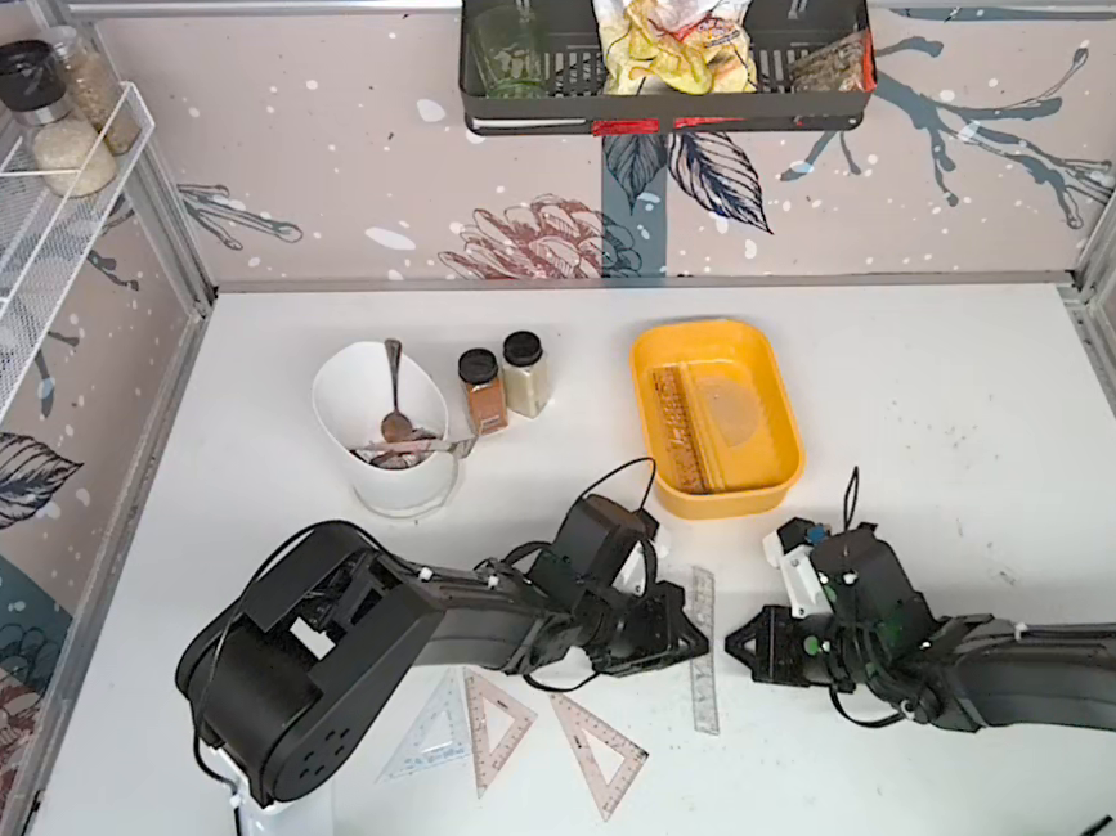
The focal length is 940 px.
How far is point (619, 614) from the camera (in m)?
0.81
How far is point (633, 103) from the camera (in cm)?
88.6
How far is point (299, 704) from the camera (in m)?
0.48
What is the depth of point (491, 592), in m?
0.66
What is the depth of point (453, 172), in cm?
116.2
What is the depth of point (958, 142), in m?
1.15
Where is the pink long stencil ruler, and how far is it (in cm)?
(677, 405), 109.4 cm
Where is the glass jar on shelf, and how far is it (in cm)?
(94, 86), 86.3 cm
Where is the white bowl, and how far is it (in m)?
(413, 477), 0.940 m
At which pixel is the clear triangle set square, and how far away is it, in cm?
(415, 758), 85.0 cm
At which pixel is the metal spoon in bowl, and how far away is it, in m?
(397, 427), 1.025 m
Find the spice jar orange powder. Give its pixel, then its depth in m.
(488, 398), 1.029 m
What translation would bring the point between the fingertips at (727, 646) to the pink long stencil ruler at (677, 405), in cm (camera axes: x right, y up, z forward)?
-3.3, 22.4, 18.7
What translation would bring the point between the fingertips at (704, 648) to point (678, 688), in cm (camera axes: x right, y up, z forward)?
-2.6, -3.4, -1.3
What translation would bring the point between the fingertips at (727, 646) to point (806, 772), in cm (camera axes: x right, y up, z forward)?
6.2, -9.5, -6.2
